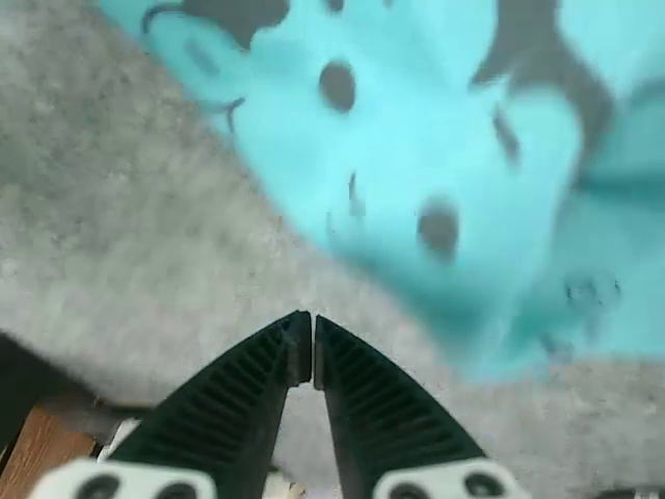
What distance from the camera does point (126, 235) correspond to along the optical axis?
0.173 meters

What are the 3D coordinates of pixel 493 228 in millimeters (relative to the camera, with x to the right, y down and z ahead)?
(49, -7, 152)

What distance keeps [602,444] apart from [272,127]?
20.7 cm

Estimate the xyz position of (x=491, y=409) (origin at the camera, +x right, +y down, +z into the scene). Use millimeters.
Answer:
(67, 72, 212)

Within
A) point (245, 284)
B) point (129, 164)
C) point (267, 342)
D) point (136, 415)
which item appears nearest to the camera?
point (267, 342)

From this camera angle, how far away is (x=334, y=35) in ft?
0.400

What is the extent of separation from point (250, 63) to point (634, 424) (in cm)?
21.5

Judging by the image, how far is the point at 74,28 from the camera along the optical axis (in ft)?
0.422

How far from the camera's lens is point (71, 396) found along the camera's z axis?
0.244 metres

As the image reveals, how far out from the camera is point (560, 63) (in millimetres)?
120

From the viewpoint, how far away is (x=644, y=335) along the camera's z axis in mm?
173

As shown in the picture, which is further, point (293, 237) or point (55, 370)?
point (55, 370)

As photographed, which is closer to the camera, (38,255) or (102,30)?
(102,30)

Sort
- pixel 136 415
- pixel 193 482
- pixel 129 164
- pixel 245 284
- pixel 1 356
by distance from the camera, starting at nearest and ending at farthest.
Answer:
1. pixel 193 482
2. pixel 129 164
3. pixel 245 284
4. pixel 1 356
5. pixel 136 415

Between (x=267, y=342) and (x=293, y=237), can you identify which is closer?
(x=267, y=342)

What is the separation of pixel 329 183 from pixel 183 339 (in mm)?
107

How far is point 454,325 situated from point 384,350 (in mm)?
32

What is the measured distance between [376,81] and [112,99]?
0.079 metres

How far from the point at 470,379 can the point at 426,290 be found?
5.5 centimetres

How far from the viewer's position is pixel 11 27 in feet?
0.427

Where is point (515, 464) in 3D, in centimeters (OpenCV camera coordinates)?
(8.8, 10.9, 23.9)

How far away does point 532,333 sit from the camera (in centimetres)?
18.0

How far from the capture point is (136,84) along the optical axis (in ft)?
0.448
